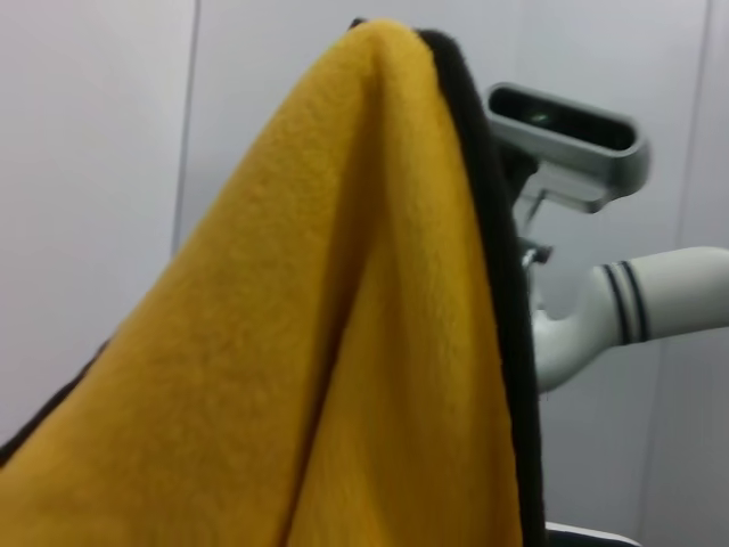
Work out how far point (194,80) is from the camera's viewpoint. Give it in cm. 80.2 cm
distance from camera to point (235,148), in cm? 80.7 cm
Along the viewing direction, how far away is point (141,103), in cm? 70.2 cm
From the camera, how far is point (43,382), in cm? 61.1 cm
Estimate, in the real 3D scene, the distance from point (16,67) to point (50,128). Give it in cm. 5.9 cm
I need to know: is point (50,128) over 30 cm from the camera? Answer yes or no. yes
